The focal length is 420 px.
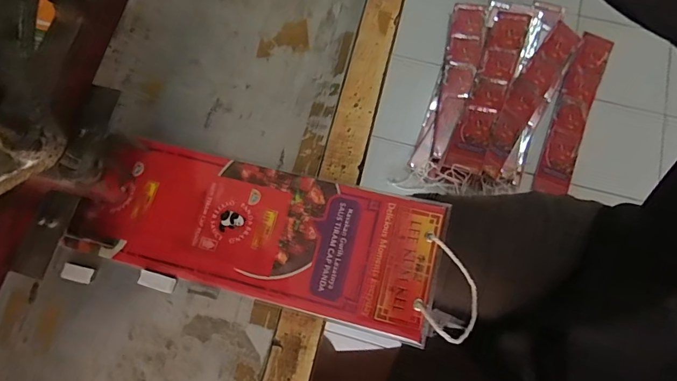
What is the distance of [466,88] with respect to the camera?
4.409 ft

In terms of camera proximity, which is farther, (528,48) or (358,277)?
(528,48)

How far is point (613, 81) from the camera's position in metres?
1.37

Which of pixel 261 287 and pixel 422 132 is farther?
pixel 422 132

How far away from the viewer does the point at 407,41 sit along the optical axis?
5.432ft

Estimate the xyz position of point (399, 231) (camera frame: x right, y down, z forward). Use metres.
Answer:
(0.050, 0.033, 0.341)

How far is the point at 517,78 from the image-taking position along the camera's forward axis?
52.23 inches

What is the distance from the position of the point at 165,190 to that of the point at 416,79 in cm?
118.3

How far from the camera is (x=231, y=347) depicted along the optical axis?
0.33 meters

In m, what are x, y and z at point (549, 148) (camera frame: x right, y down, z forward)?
(0.669, -0.132, 1.330)

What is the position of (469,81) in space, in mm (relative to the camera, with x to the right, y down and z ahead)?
(420, -349, 1345)

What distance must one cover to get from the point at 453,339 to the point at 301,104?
0.24 metres

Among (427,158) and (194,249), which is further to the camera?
(427,158)

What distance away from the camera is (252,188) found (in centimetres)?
36.0

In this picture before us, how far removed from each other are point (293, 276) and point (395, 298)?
0.273ft

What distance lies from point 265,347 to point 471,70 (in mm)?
1245

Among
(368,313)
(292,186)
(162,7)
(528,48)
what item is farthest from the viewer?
(528,48)

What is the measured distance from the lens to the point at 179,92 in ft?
1.31

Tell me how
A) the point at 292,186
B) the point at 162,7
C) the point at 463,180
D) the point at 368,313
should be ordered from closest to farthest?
the point at 368,313
the point at 292,186
the point at 162,7
the point at 463,180

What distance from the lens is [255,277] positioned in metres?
0.34

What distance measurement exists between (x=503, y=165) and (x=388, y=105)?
1.337ft

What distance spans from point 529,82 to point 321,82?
45.61 inches

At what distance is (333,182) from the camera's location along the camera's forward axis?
0.36 metres
